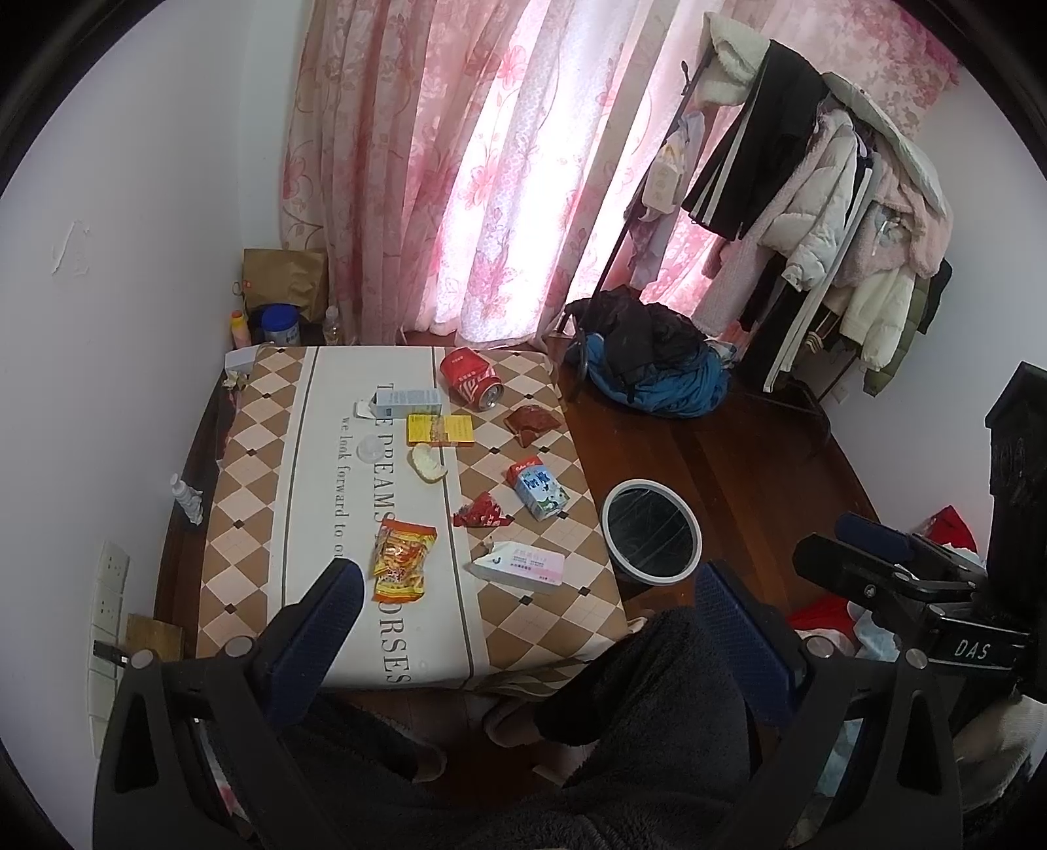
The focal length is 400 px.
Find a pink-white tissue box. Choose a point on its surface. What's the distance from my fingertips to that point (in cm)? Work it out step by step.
Where the fingertips would meet: pixel (525, 547), depth ~ 13.1 cm
Pink-white tissue box: pixel (521, 566), depth ~ 47.4 cm
Forward = object depth - fingertip depth = 47.4 - 13.1 = 34.3 cm
Right of the fingertips ~ -0.6 cm
Down from the fingertips ~ 11.6 cm
Straight-line distance = sqrt(forward**2 + right**2 + down**2) = sqrt(34.3**2 + (-0.6)**2 + 11.6**2) = 36.2 cm
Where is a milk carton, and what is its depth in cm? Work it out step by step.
Position in the image: (538, 488)
Edge pixels: (516, 462), (556, 513)
Size in pixels = sqrt((556 - 516)**2 + (513 - 462)**2) = 65 px
True size ~ 9.1 cm
Depth = focal length * true size / size in pixels = 400 * 9.1 / 65 = 56.0 cm
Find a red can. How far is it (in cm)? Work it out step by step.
Position in the image: (470, 378)
Edge pixels: (449, 353), (496, 401)
Size in pixels = sqrt((496 - 449)**2 + (401 - 353)**2) = 67 px
True size ~ 11.5 cm
Depth = focal length * true size / size in pixels = 400 * 11.5 / 67 = 68.7 cm
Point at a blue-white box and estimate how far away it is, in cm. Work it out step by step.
Position in the image: (406, 401)
Edge pixels: (370, 403), (442, 403)
Size in pixels = 442 - 370 = 72 px
True size ~ 11.2 cm
Depth = focal length * true size / size in pixels = 400 * 11.2 / 72 = 62.2 cm
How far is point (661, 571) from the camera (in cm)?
88.3
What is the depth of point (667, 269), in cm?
147.4
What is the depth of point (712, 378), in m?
1.33
